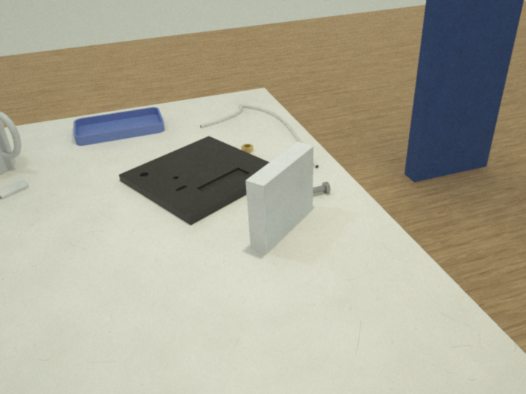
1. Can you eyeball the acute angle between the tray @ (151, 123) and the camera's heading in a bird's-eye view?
Roughly 74 degrees.
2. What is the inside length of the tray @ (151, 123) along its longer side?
Roughly 14 cm.
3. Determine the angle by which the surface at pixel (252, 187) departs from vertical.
Roughly 1 degree.
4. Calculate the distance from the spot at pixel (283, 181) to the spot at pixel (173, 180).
Roughly 20 cm.
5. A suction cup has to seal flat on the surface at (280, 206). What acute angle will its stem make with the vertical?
Roughly 90 degrees.
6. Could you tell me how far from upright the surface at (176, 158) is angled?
Roughly 90 degrees.
